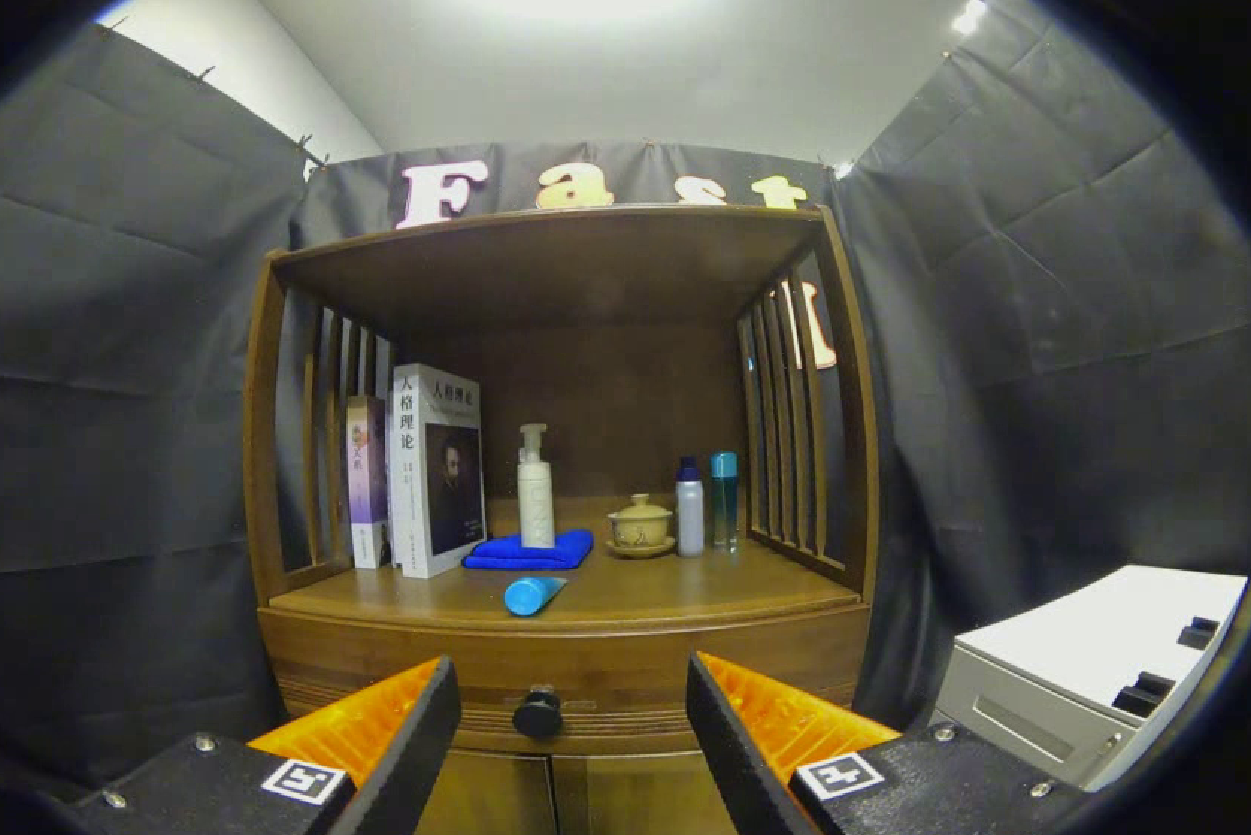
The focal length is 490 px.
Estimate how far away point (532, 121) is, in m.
1.692
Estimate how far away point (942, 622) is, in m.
0.856
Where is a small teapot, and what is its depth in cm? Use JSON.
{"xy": [644, 520], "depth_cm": 57.7}
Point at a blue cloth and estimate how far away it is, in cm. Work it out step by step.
Pixel: (497, 553)
Edges: (464, 559), (592, 547)
Size in pixels = √((592 - 464)² + (559 - 547)²) = 129 px
True size ≈ 15.8 cm
Depth = focal length × true size / size in pixels = 490 × 15.8 / 129 = 60.0 cm
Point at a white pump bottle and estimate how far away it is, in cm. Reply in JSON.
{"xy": [530, 475], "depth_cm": 61.3}
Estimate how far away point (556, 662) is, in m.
0.351
